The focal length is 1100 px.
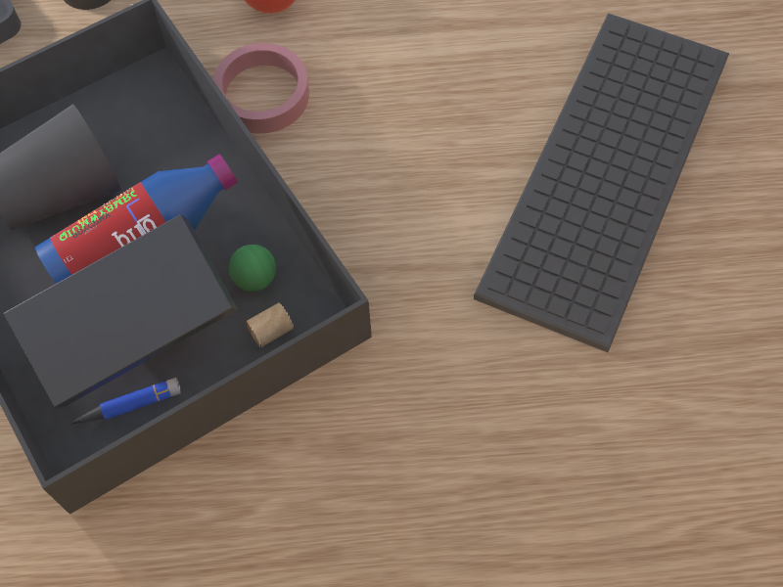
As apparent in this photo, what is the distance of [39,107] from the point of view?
1.105m

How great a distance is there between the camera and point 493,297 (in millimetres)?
990

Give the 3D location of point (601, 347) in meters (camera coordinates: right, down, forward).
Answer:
(0.187, 0.048, 0.974)

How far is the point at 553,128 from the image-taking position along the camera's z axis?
1.073 m

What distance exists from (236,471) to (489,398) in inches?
8.98

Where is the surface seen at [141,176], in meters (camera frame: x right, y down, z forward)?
(-0.244, -0.114, 1.069)

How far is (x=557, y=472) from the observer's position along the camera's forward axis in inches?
36.65

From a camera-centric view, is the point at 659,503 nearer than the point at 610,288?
Yes

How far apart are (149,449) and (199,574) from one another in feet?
0.363

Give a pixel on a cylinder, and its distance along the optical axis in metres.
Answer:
[269, 325], 0.966 metres

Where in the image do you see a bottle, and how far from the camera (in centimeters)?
(135, 215), 92.9 centimeters

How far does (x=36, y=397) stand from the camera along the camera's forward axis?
96.7 cm

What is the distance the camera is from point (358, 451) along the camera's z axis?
0.942 meters

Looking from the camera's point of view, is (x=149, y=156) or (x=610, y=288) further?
(x=149, y=156)

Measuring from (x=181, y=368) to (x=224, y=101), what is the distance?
25.1 cm

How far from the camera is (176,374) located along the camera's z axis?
0.975 metres

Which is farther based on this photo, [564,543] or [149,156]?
[149,156]

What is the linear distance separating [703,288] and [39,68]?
0.665 metres

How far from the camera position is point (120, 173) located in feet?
3.514
